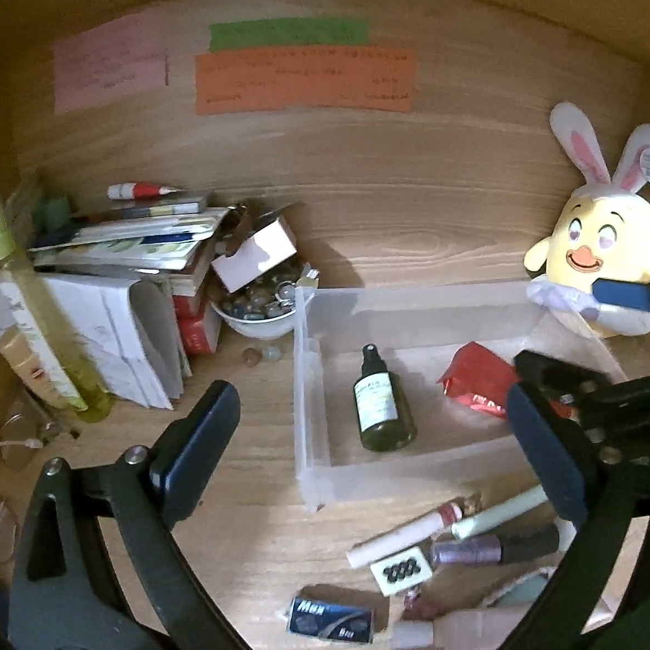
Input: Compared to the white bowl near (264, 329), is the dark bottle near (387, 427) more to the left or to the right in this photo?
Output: right
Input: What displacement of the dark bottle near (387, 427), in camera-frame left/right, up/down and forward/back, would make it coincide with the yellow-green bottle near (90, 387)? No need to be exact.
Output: left 269 mm, up 7 mm, back 4 mm
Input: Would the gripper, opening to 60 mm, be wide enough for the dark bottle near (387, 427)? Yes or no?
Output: yes
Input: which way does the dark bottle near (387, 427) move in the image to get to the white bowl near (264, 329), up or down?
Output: up
